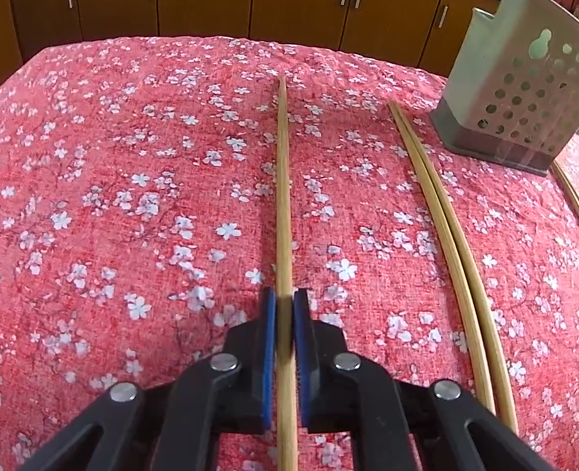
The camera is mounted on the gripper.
Which is further off, point (69, 257) or point (40, 118)? Tell me briefly. Point (40, 118).
Roughly how far is point (506, 103) from point (40, 118) in the actual scene? Tell me briefly. 13.7 inches or so.
Which has the larger depth value, point (221, 234) or point (405, 156)? Tell me briefly. The more distant is point (405, 156).
Report the depth value at point (506, 103). Tell me briefly. Maybe 7.1 inches.
camera to point (341, 134) distance pls
Tell me briefly. Close to 8.2 inches.
